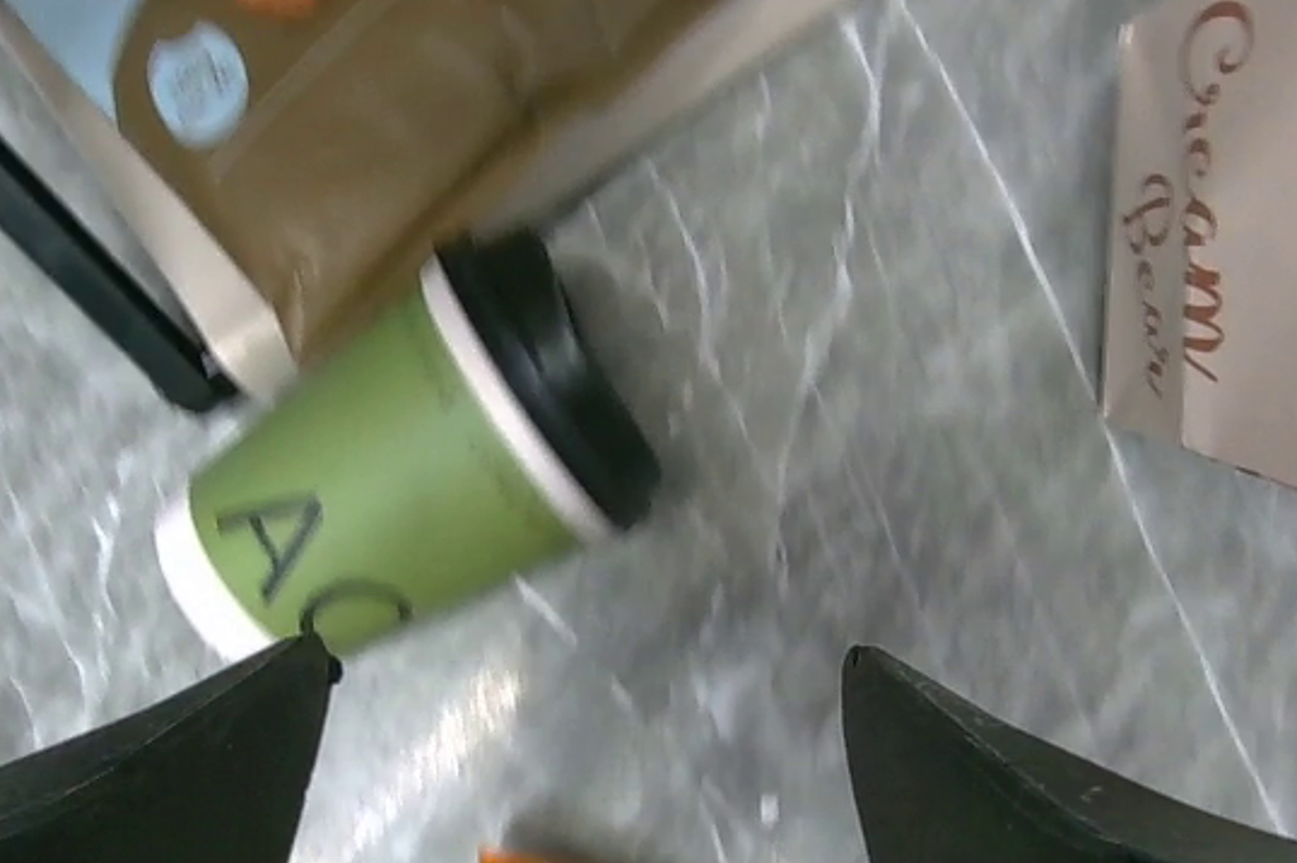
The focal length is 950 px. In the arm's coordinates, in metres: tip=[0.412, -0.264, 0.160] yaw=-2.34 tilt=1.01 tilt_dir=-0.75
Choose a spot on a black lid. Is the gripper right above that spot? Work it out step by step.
Black lid: pixel (507, 285)
Going straight down, the gripper lands at: (617, 667)
Gap right in the image ≈ -0.022 m
Gap up in the image ≈ 0.086 m
Image right, in the arm's axes = (cos(yaw), sin(yaw)) = (cos(-2.34), sin(-2.34)) = (-0.696, -0.718)
Image up, in the arm's axes = (-sin(yaw), cos(yaw)) = (0.718, -0.696)
Move = gap right × image right + gap up × image up = -0.022 × (-0.696, -0.718) + 0.086 × (0.718, -0.696) = (0.077, -0.044) m
Goal = tip + move = (0.412, -0.264) + (0.077, -0.044) = (0.489, -0.308) m
Length of the move = √(0.077² + (-0.044)²) = 0.089 m
Lined up (within 0.02 m)? 0.089 ≥ 0.02, so no
